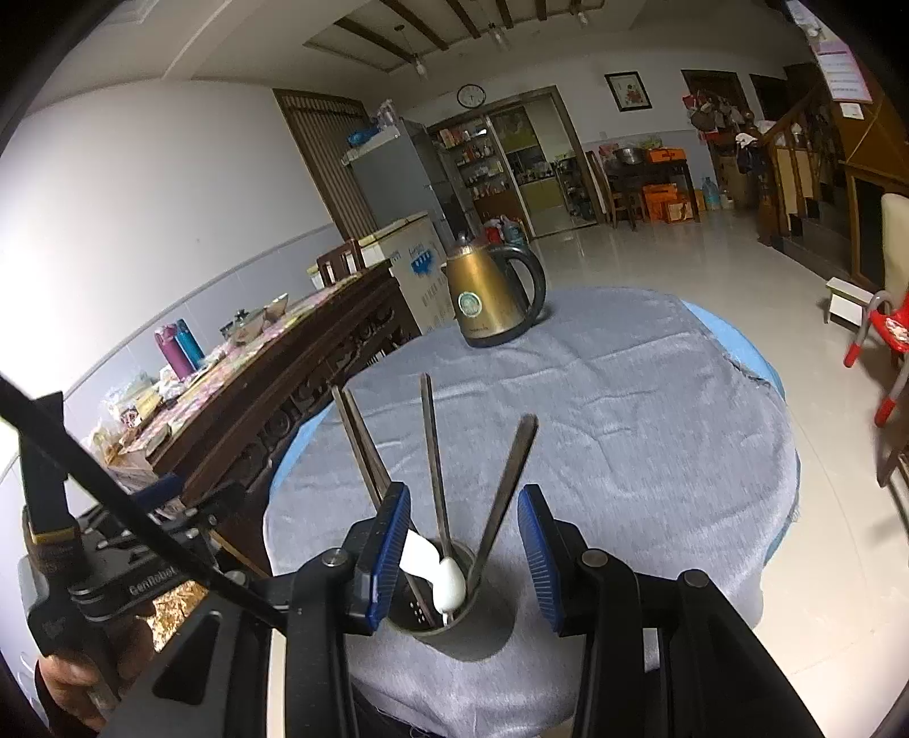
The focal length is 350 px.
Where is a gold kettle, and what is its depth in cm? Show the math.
Location: (493, 311)
Edge pixels: (485, 242), (512, 339)
Span in the image = sqrt((512 - 485)^2 + (339 - 242)^2) = 101 px
True span: about 20.1 cm
Distance = focal length * true span / span in the image = 350 * 20.1 / 101 = 69.7 cm
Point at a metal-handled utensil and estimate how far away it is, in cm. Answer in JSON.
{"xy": [528, 424], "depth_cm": 15.4}
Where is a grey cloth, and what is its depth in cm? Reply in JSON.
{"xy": [664, 449], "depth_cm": 34.1}
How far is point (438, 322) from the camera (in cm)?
238.1
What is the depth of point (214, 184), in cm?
136.4
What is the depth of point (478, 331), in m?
0.700
